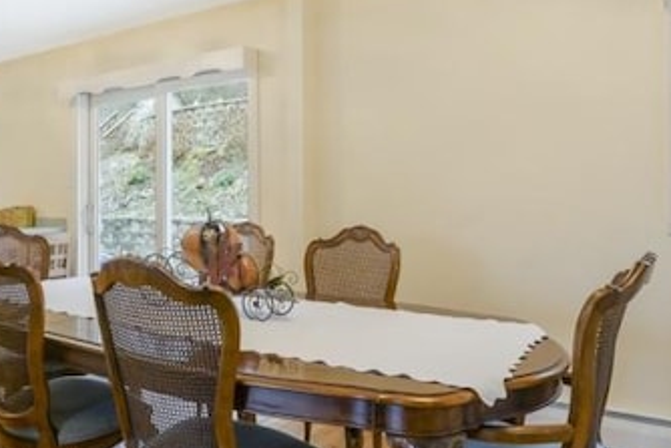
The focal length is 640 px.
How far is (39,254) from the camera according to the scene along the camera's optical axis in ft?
10.4

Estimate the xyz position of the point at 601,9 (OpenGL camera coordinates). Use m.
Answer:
(1.24, 1.02, -3.11)

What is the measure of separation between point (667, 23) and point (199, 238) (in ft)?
7.49

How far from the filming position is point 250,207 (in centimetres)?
420

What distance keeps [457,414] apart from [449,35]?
7.97ft

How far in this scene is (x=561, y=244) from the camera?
129 inches

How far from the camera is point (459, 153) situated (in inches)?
138

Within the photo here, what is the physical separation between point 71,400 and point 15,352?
0.32 m

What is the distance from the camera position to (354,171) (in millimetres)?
3808

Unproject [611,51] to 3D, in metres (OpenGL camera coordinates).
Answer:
(1.27, 0.81, -3.10)

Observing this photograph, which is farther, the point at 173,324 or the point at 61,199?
the point at 61,199

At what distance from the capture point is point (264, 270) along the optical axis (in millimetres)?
2862

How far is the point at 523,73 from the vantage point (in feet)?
10.8

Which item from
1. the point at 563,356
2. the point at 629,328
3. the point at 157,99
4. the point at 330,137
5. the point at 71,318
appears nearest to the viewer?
the point at 563,356

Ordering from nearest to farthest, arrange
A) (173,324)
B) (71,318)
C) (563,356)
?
(173,324)
(563,356)
(71,318)

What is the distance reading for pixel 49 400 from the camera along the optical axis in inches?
84.6

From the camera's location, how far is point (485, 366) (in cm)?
181

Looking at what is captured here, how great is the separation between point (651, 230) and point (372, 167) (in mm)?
1422

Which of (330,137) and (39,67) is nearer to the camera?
(330,137)

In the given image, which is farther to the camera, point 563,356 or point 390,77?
point 390,77

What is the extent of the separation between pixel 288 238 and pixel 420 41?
1.39 meters

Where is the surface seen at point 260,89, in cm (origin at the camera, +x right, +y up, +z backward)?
(-50, 88, -408)

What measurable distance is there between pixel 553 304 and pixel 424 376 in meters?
1.81
